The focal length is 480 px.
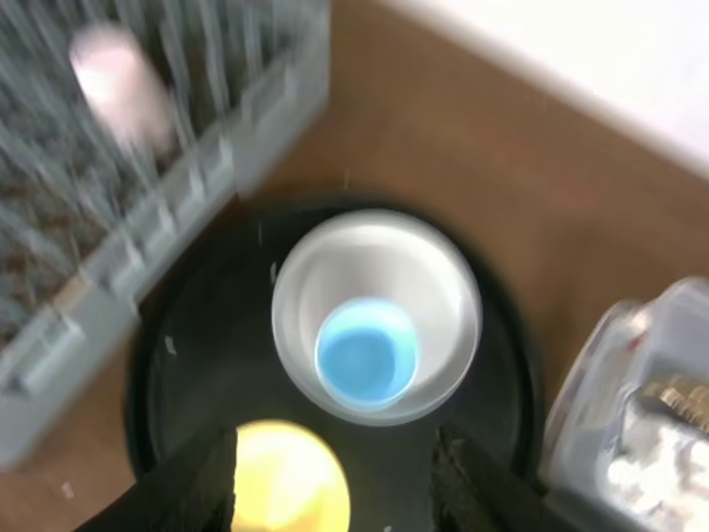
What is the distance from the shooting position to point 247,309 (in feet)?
1.46

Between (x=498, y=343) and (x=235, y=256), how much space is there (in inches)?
10.37

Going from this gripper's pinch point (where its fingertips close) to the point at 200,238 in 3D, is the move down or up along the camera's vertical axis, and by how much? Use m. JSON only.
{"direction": "up", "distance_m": 0.061}

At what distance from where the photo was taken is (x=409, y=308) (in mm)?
460

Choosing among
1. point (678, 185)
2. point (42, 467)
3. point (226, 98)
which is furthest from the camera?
point (678, 185)

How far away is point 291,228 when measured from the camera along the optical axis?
1.561ft

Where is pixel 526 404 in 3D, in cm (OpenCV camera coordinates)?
(15.4, 12.4, 43.8)

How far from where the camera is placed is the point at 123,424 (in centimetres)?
38.3

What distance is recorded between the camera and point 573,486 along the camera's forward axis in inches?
15.21

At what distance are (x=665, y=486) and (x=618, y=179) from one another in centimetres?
31.3

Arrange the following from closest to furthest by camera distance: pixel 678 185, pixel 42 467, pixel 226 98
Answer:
pixel 42 467, pixel 226 98, pixel 678 185

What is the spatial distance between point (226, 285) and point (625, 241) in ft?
1.36

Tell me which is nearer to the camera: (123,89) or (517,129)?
(123,89)

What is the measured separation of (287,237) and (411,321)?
14.5 centimetres

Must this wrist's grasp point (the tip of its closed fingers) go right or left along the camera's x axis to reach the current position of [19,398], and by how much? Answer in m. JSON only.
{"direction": "left", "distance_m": 0.240}

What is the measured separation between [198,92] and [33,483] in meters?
0.40

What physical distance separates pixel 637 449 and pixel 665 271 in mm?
199

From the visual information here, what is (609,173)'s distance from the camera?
1.784ft

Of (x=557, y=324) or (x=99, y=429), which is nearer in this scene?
(x=99, y=429)

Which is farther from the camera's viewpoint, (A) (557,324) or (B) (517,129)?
(B) (517,129)

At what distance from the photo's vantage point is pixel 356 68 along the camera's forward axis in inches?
21.92

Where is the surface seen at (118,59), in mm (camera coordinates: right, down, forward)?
(-200, -175, 394)

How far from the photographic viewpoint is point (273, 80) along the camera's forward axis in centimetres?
42.0

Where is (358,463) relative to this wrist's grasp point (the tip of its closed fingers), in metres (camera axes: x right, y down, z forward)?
(0.008, 0.134, 0.316)

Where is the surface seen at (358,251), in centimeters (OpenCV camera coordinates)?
(0.3, -1.4, 46.8)

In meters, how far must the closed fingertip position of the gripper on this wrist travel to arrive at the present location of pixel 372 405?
0.34

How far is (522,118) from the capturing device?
0.56 metres
